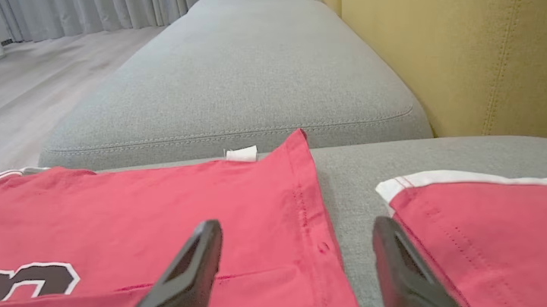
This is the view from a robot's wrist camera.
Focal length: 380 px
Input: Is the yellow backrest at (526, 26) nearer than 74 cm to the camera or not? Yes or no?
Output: yes
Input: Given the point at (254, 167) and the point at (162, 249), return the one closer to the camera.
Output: the point at (162, 249)
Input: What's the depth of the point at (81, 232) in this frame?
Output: 23.9 cm
